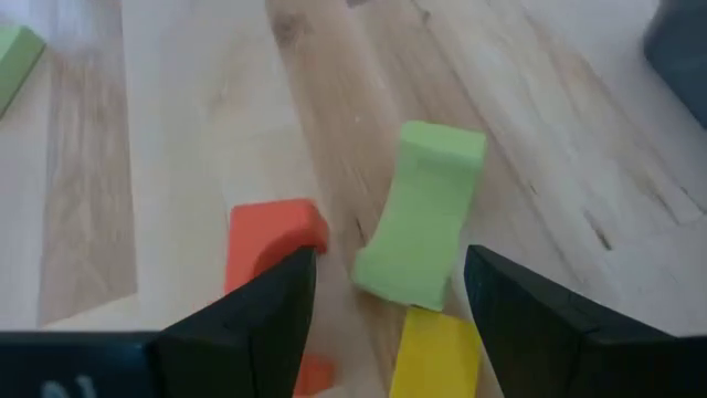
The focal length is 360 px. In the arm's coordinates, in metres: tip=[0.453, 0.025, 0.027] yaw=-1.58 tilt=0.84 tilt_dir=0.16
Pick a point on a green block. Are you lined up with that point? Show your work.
Green block: at (422, 212)
Where the gripper would land, going straight down: (394, 266)
Offset right in the image ≈ 0.010 m
Offset up in the image ≈ 0.019 m
Image right, in the arm's axes = (cos(yaw), sin(yaw)) = (cos(-1.58), sin(-1.58)) = (-0.009, -1.000)
Image up, in the arm's axes = (-sin(yaw), cos(yaw)) = (1.000, -0.009)
Move = offset right · image right + offset up · image up = 0.010 · (-0.009, -1.000) + 0.019 · (1.000, -0.009) = (0.019, -0.010) m
New position = tip + move = (0.453, 0.025) + (0.019, -0.010) = (0.472, 0.015) m
Distance to move = √(0.019² + (-0.010)²) = 0.021 m
Lined up (within 0.02 m)? 0.021 ≥ 0.02, so no
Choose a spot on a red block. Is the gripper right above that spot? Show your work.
Red block: at (272, 243)
Where the gripper would land, going straight down: (394, 266)
Offset right in the image ≈ -0.039 m
Offset up in the image ≈ 0.008 m
Image right, in the arm's axes = (cos(yaw), sin(yaw)) = (cos(-1.58), sin(-1.58)) = (-0.009, -1.000)
Image up, in the arm's axes = (-sin(yaw), cos(yaw)) = (1.000, -0.009)
Move = offset right · image right + offset up · image up = -0.039 · (-0.009, -1.000) + 0.008 · (1.000, -0.009) = (0.008, 0.039) m
New position = tip + move = (0.453, 0.025) + (0.008, 0.039) = (0.461, 0.064) m
Distance to move = √(0.008² + 0.039²) = 0.040 m
Lined up (within 0.02 m)? 0.040 ≥ 0.02, so no
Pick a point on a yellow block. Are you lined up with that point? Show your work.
Yellow block: at (436, 352)
Where the gripper would land, going straight down: (394, 266)
Offset right in the image ≈ 0.011 m
Offset up in the image ≈ -0.025 m
Image right, in the arm's axes = (cos(yaw), sin(yaw)) = (cos(-1.58), sin(-1.58)) = (-0.009, -1.000)
Image up, in the arm's axes = (-sin(yaw), cos(yaw)) = (1.000, -0.009)
Move = offset right · image right + offset up · image up = 0.011 · (-0.009, -1.000) + (-0.025) · (1.000, -0.009) = (-0.025, -0.011) m
New position = tip + move = (0.453, 0.025) + (-0.025, -0.011) = (0.428, 0.014) m
Distance to move = √((-0.025)² + (-0.011)²) = 0.027 m
Lined up (within 0.02 m)? 0.027 ≥ 0.02, so no
